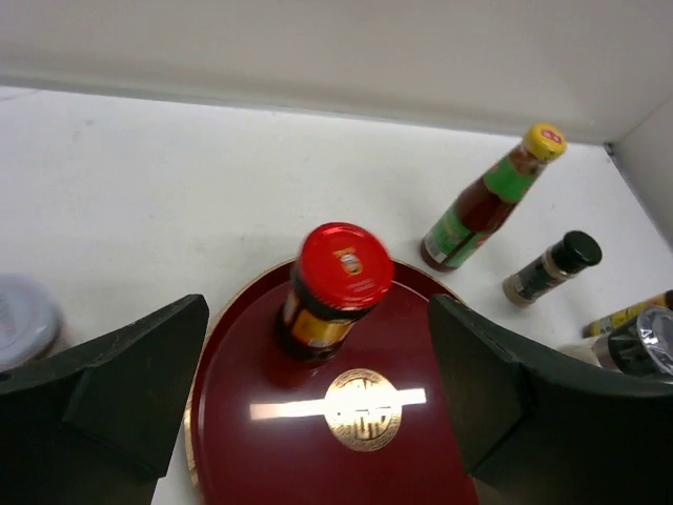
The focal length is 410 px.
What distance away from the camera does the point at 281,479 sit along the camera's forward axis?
320 millimetres

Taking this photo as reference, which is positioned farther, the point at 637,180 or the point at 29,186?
the point at 637,180

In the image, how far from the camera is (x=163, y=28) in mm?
457

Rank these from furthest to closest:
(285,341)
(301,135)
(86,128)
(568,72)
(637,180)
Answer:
1. (637,180)
2. (568,72)
3. (301,135)
4. (86,128)
5. (285,341)

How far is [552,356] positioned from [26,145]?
504mm

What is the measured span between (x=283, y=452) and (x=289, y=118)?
1.309 feet

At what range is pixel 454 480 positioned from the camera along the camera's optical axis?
1.159 feet

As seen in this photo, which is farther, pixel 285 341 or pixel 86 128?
pixel 86 128

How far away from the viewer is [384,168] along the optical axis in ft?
1.753

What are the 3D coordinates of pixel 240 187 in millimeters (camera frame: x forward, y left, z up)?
(458, 99, 79)

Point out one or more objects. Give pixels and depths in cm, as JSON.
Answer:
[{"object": "round red tray", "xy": [248, 447], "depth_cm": 32.5}]

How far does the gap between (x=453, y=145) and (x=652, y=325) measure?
35.4 centimetres

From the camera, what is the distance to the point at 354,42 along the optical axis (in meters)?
0.502

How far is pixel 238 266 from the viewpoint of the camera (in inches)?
16.07

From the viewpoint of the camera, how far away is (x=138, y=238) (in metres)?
0.396

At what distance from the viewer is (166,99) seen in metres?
0.502

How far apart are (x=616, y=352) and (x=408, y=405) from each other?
0.185 meters

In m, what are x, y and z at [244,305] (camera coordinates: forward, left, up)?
(0.378, 0.078, -0.044)
